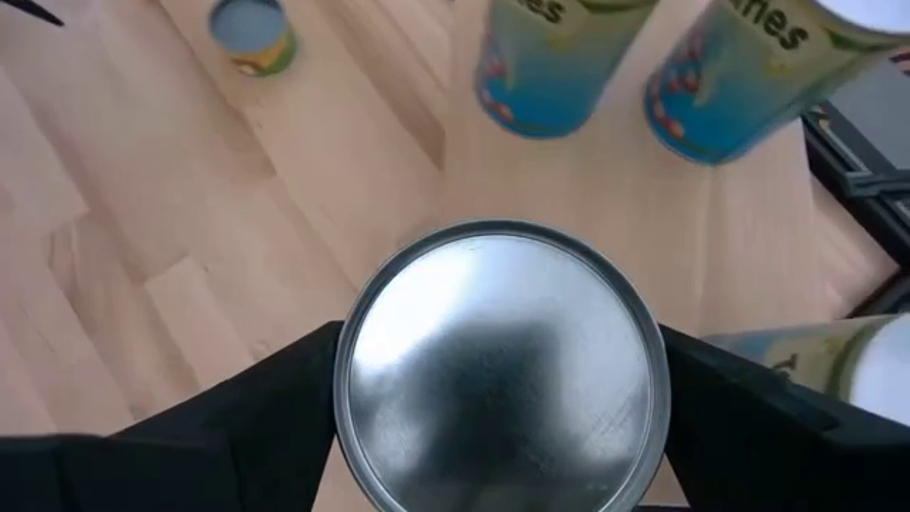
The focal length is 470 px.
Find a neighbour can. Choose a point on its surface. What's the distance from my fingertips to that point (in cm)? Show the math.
Where the fingertips would meet: pixel (498, 339), depth ≈ 10.9 cm
Neighbour can: pixel (250, 29), depth ≈ 38.8 cm
Forward = object depth - fingertip depth = 38.8 - 10.9 = 27.9 cm
Right of the fingertips ≈ -18.1 cm
Down from the fingertips ≈ -21.3 cm
Straight-line distance = √(forward² + right² + down²) = √(27.9² + (-18.1)² + (-21.3)²) = 39.5 cm
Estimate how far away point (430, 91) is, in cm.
41.3
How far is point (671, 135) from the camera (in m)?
0.24
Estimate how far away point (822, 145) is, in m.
0.40
